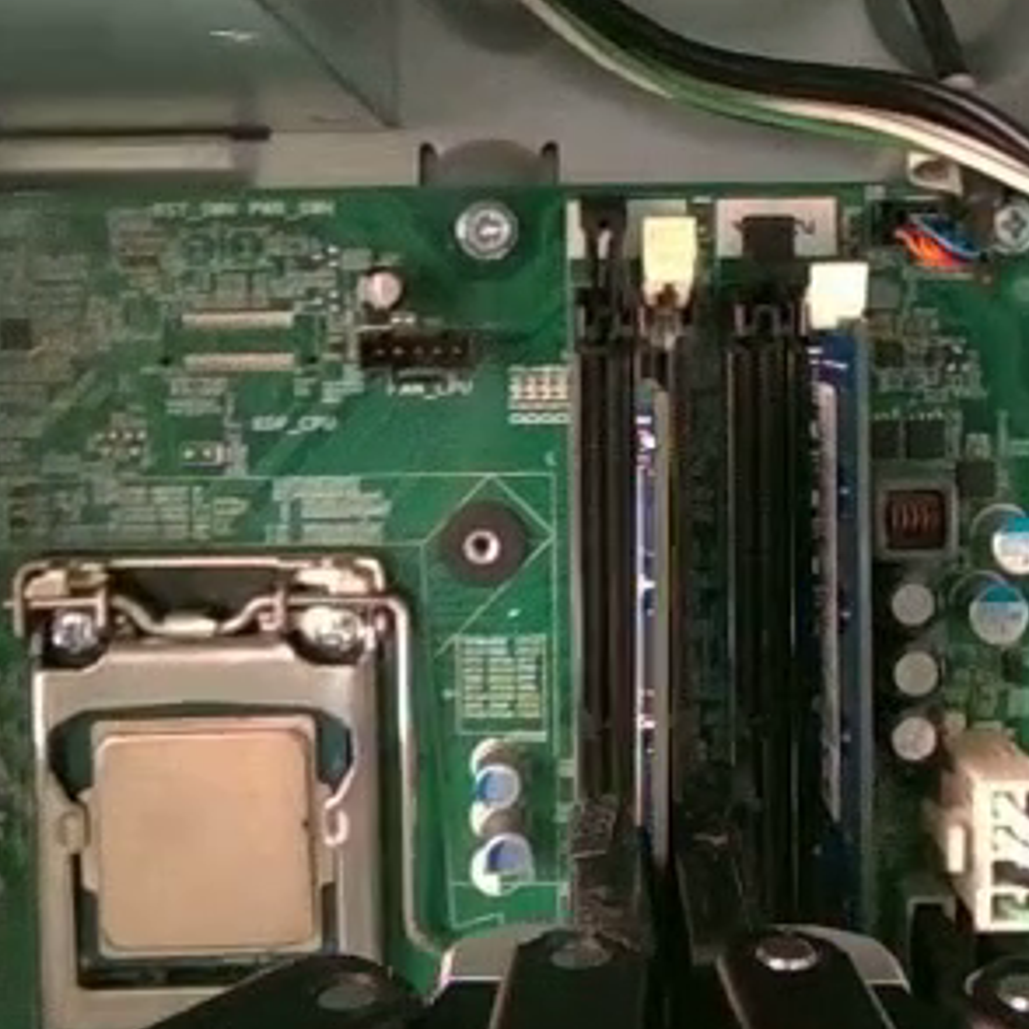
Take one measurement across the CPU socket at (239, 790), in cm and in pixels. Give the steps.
Real size ≈ 4.5 cm
Edge pixels: (38, 800), (377, 784)
Size in the image = √((377 - 38)² + (800 - 784)²) = 339 px
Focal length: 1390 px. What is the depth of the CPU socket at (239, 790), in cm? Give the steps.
Depth = focal length · real size / size in the image = 1390 · 4.5 / 339 = 18.5 cm
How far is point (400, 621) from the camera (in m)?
0.187
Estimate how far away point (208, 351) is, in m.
0.190
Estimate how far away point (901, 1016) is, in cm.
10.0
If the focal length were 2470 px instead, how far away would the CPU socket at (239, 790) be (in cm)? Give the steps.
Depth = focal length · real size / size in the image = 2470 · 4.5 / 339 = 32.8 cm
